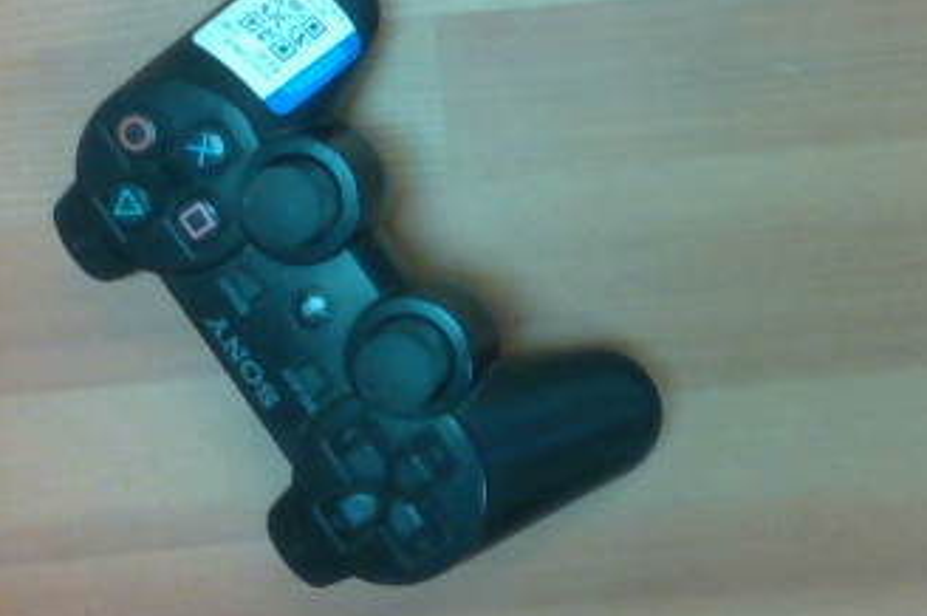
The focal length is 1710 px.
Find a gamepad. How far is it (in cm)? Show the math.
Location: (227, 182)
Endpoints: (170, 46), (511, 531)
Size in pixels = sqrt((511 - 170)**2 + (531 - 46)**2) = 593 px
True size ~ 14.0 cm
Depth = focal length * true size / size in pixels = 1710 * 14.0 / 593 = 40.4 cm
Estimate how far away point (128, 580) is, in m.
0.44
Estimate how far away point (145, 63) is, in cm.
44.3
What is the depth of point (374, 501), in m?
0.40
